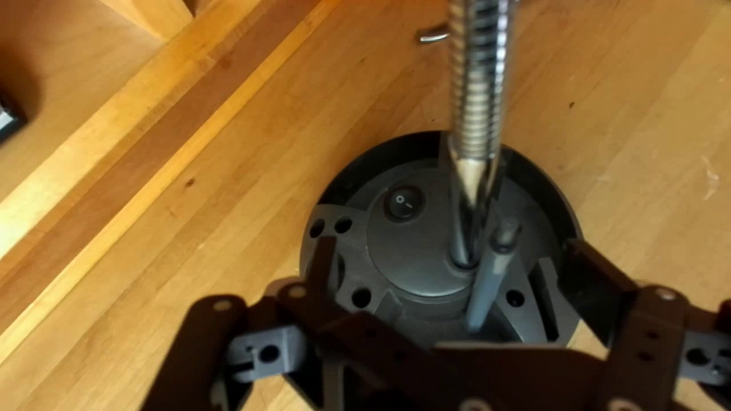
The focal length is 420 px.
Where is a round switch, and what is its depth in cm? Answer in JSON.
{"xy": [404, 197], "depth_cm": 20.4}
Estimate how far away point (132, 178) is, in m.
0.340
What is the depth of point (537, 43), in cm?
34.3
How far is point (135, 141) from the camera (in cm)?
35.2
